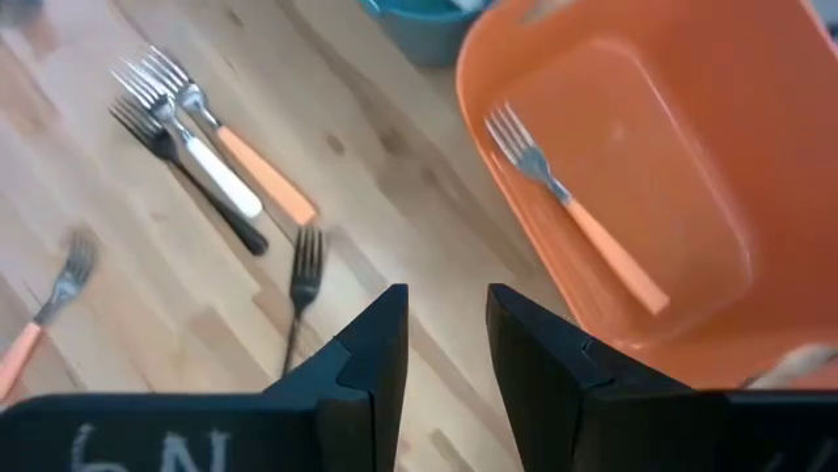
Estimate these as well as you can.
The arm's lateral step to align the jaws with the utensil at pixel (144, 126) is 0.250 meters to the left.
In the left-right direction, the pale-handled fork at pixel (507, 130) is displaced from the claw by 0.062 meters to the right.
The side of the gripper that the orange handle at pixel (280, 189) is on is the left.
In the gripper's forward direction, the gap from the tips to the utensil at pixel (144, 126) measures 0.285 meters.
The gripper's remaining advance to be level with the orange handle at pixel (280, 189) is 0.258 meters.
According to the wrist camera, the pale-handled fork at pixel (507, 130) sits relative to the claw's center line at 0.013 meters up.
